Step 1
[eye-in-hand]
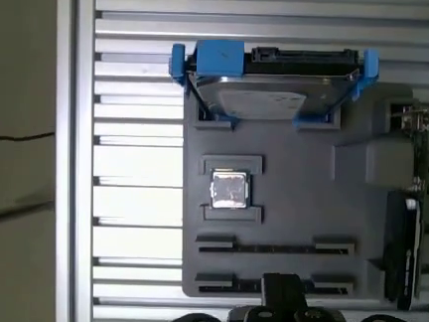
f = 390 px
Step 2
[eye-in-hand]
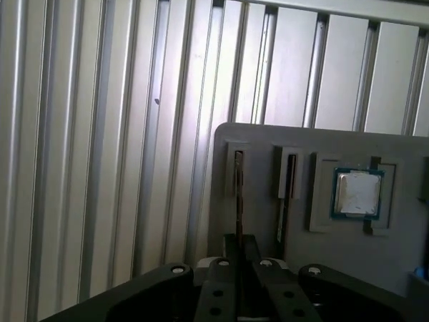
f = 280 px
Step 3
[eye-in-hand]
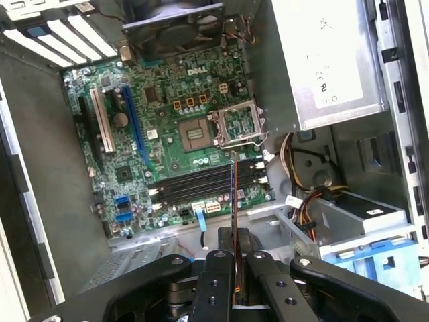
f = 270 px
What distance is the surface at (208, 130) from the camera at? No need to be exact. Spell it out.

Thirty-seven centimetres.

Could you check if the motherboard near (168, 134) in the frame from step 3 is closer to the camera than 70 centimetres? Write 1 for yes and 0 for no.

1

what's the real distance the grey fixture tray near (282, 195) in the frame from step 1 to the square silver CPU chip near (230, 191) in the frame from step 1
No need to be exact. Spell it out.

Five centimetres.

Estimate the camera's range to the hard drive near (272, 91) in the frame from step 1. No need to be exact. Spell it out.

Twenty-four centimetres.

